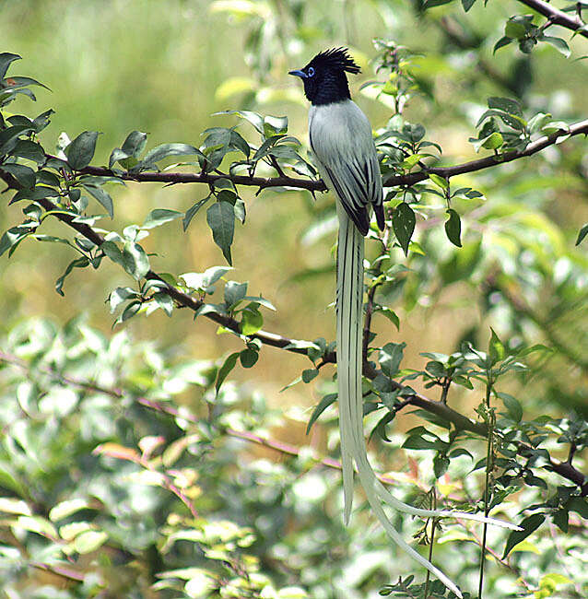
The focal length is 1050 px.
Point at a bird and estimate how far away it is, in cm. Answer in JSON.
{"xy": [355, 217], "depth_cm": 65.5}
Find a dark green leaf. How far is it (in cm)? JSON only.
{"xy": [167, 153], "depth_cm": 67.5}
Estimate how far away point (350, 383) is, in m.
0.644
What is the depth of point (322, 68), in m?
0.734
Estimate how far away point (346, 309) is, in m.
0.648
